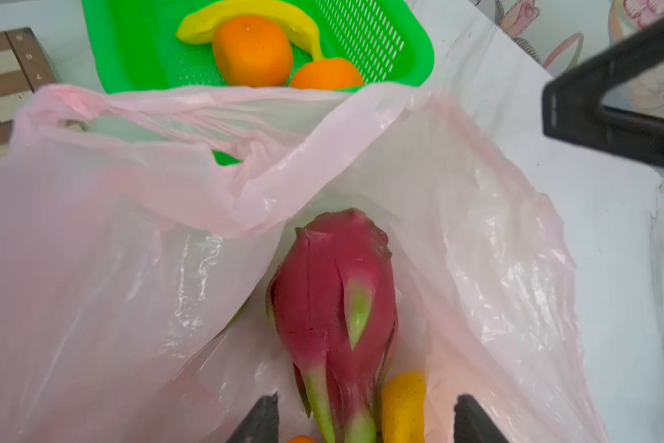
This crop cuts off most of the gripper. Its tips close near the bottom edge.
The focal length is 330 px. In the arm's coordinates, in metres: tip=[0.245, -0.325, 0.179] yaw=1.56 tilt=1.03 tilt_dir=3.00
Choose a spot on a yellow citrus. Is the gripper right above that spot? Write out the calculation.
Yellow citrus: at (403, 427)
Where the gripper would land: (321, 432)
Gap right in the image ≈ 0.044 m
Gap up in the image ≈ 0.001 m
Image right, in the arm's axes = (cos(yaw), sin(yaw)) = (cos(1.56), sin(1.56)) = (0.011, 1.000)
Image up, in the arm's axes = (-sin(yaw), cos(yaw)) = (-1.000, 0.011)
Move = gap right × image right + gap up × image up = 0.044 × (0.011, 1.000) + 0.001 × (-1.000, 0.011) = (-0.001, 0.044) m
Goal = tip + move = (0.245, -0.325) + (-0.001, 0.044) = (0.244, -0.281) m
Length of the move = √((-0.001)² + 0.044²) = 0.044 m
Lined up (within 0.02 m)? 0.044 ≥ 0.02, so no
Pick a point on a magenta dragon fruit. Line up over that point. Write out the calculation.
Magenta dragon fruit: at (333, 298)
Where the gripper would land: (321, 432)
Gap right in the image ≈ 0.000 m
Gap up in the image ≈ 0.063 m
Image right, in the arm's axes = (cos(yaw), sin(yaw)) = (cos(1.56), sin(1.56)) = (0.011, 1.000)
Image up, in the arm's axes = (-sin(yaw), cos(yaw)) = (-1.000, 0.011)
Move = gap right × image right + gap up × image up = 0.000 × (0.011, 1.000) + 0.063 × (-1.000, 0.011) = (-0.063, 0.001) m
Goal = tip + move = (0.245, -0.325) + (-0.063, 0.001) = (0.182, -0.324) m
Length of the move = √((-0.063)² + 0.001²) = 0.063 m
Lined up to begin with (within 0.02 m)? 0.063 ≥ 0.02, so no
